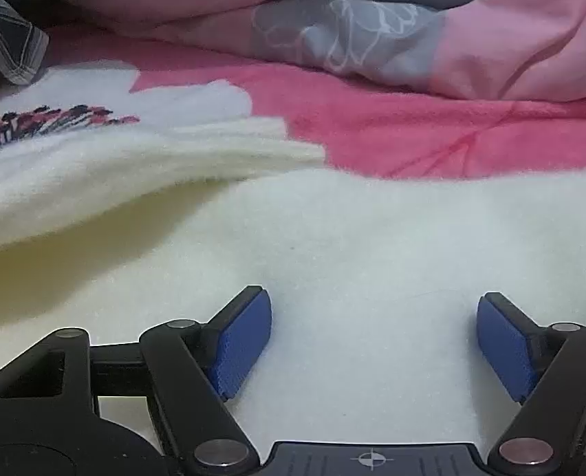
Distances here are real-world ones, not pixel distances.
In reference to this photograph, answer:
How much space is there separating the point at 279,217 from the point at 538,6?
0.655ft

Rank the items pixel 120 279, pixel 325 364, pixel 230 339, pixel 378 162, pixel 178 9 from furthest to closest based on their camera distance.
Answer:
pixel 178 9 → pixel 378 162 → pixel 120 279 → pixel 325 364 → pixel 230 339

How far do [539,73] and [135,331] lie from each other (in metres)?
0.239

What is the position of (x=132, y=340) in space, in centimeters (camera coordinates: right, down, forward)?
(-4.5, 2.9, 13.7)

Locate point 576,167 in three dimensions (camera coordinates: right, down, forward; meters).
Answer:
(0.132, -0.031, 0.213)

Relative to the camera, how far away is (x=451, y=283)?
0.489ft

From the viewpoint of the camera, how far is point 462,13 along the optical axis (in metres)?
0.262

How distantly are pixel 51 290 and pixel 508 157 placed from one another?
201 mm

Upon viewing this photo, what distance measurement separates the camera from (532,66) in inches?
9.83

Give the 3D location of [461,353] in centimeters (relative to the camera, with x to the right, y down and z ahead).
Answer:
(4.4, 3.1, 12.9)

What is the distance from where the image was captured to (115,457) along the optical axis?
6.4 centimetres

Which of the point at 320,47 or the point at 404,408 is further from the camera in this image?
the point at 320,47

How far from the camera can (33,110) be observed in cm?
28.3

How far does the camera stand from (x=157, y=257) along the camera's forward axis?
16.2 centimetres

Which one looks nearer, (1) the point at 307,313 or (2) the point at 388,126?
(1) the point at 307,313

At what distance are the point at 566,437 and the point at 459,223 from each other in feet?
0.382

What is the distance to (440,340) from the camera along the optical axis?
13.3 centimetres

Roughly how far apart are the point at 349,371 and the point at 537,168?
14.8 centimetres

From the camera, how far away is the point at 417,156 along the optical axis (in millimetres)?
229

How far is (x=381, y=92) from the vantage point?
0.917 feet

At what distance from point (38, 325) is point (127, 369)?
6.9cm

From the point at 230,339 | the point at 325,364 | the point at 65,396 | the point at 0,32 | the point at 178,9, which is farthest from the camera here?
the point at 178,9

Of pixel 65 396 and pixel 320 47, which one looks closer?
pixel 65 396
